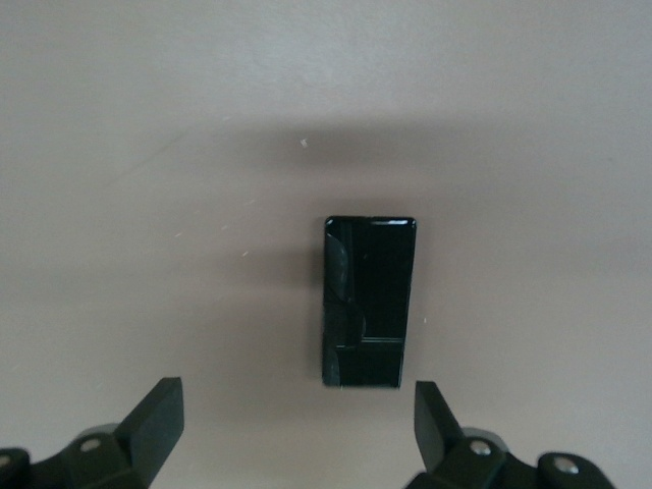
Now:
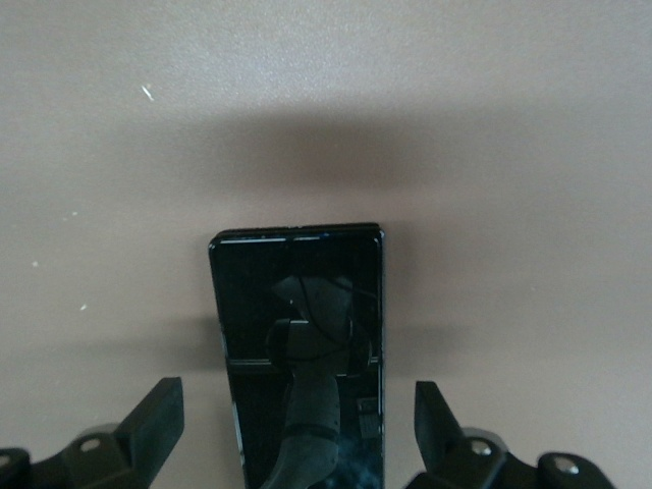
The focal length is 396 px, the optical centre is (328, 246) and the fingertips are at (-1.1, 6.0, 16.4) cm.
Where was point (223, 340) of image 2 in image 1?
[322, 282]
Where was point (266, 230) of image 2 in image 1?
[355, 216]
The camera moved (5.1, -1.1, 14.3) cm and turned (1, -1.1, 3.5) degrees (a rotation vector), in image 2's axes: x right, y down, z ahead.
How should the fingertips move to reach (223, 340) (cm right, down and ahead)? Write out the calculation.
Match in image 1: (322, 282)
Lens distortion: small
Without the rotation = (322, 282) rotated by (-1, 1.1, -3.5) degrees = (332, 289)
Shift in x = 332 - 223 = 109 px
Pixels from centre = 332 - 328 = 4 px
Depth = (focal length * move right - pixels from centre * move ahead) / shift = (396 * 5.1 - 4 * 14.3) / 109 = (2019.6 - 57.2) / 109 = 1962.4 / 109 = 18.0 cm
Right of the camera = (x - centre x) * depth / focal length = (223 - 328) * 18.0 / 396 = -4.8 cm
Down from the camera = (y - centre y) * depth / focal length = (340 - 246) * 18.0 / 396 = 4.3 cm
Offset = (right, down, depth) - fingertips = (-4.8, 4.3, 18.0) - (-1.1, 6.0, 16.4) = (-3.7, -1.7, 1.6) cm
Is that point where the fingertips would close? no
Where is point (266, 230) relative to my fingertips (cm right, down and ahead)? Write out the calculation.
Match in image 1: (355, 216)
Lens distortion: small
Without the rotation = (355, 216) rotated by (-1, 1.1, -3.5) degrees = (361, 221)
Shift in x = 361 - 266 = 95 px
Pixels from centre = 361 - 328 = 33 px
Depth = (focal length * move right - pixels from centre * move ahead) / shift = (396 * 5.1 - 33 * 14.3) / 95 = (2019.6 - 471.9) / 95 = 1547.7 / 95 = 16.3 cm
Right of the camera = (x - centre x) * depth / focal length = (266 - 328) * 16.3 / 396 = -2.6 cm
Down from the camera = (y - centre y) * depth / focal length = (230 - 246) * 16.3 / 396 = -0.7 cm
Offset = (right, down, depth) - fingertips = (-2.6, -0.7, 16.3) - (-1.1, 6.0, 16.4) = (-1.5, -6.7, -0.1) cm
Is that point where the fingertips would close? no
